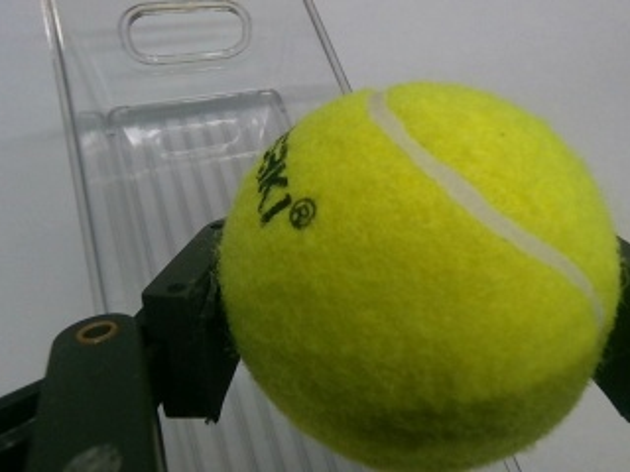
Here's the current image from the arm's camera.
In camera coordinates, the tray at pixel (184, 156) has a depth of 9 inches.
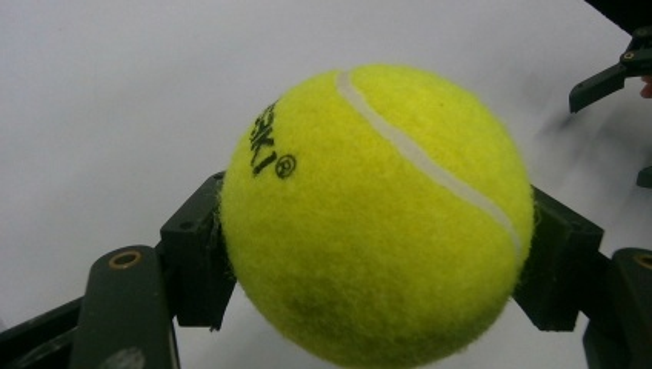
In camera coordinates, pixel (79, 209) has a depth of 7 inches.
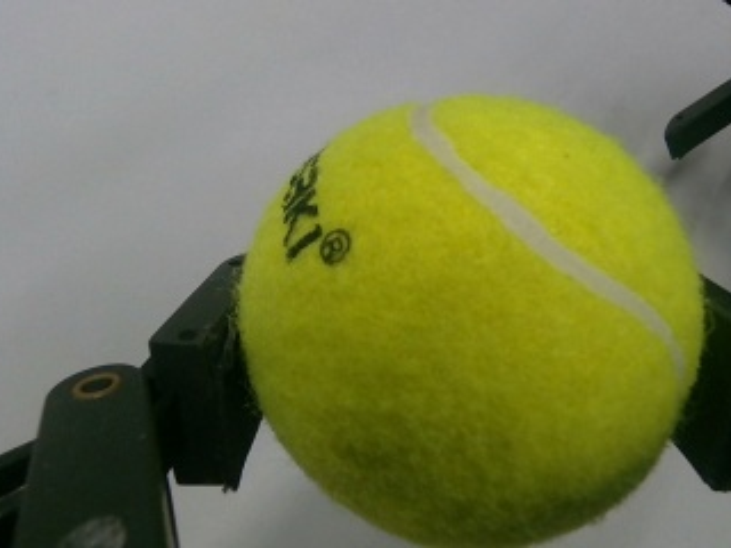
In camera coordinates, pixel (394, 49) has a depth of 11 inches.
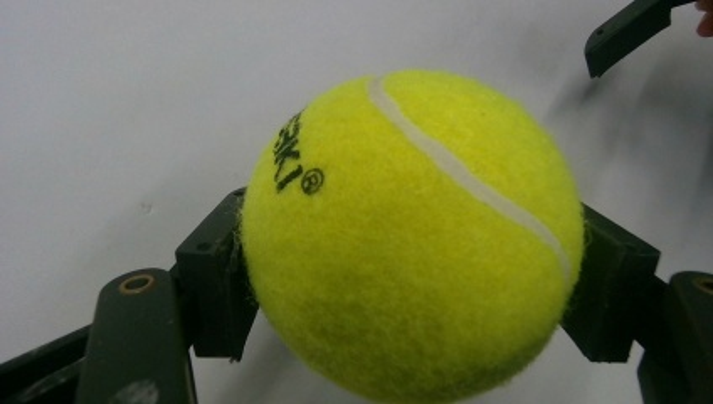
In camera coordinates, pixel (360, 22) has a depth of 8 inches.
